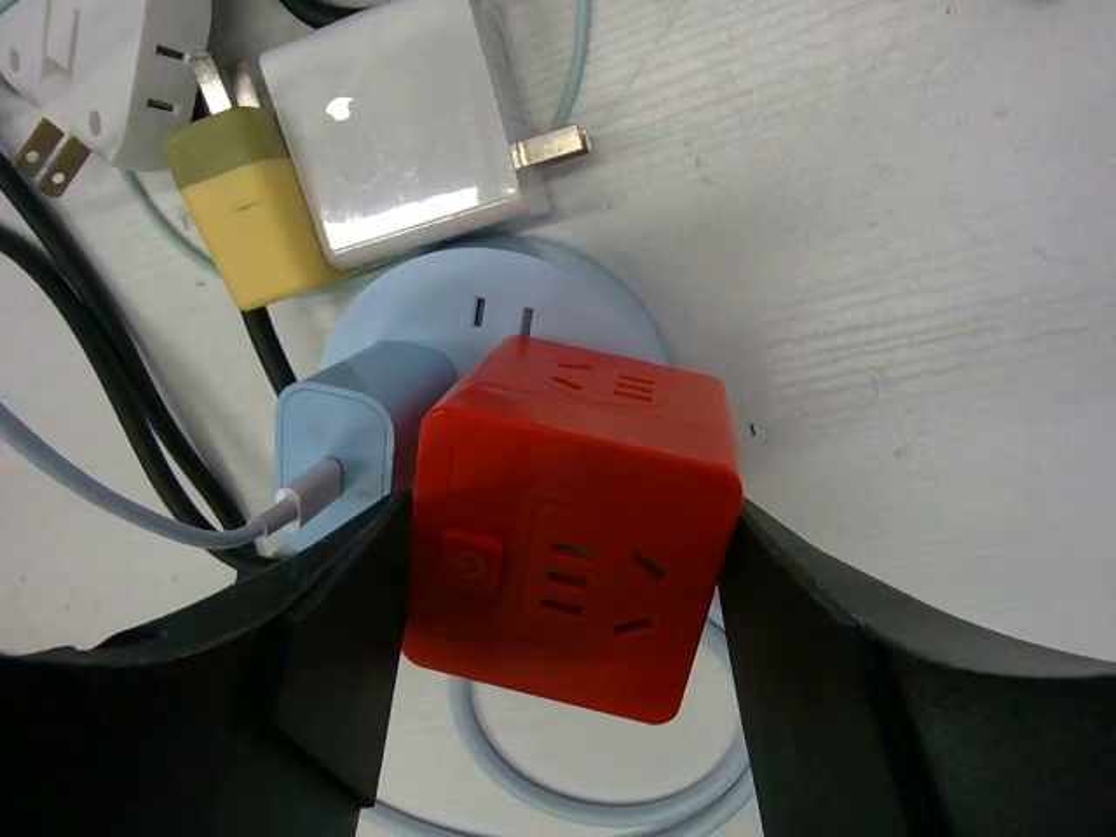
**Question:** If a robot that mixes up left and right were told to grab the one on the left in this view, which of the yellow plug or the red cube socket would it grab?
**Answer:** the red cube socket

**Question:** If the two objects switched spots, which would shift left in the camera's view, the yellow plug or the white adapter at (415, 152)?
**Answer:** the white adapter

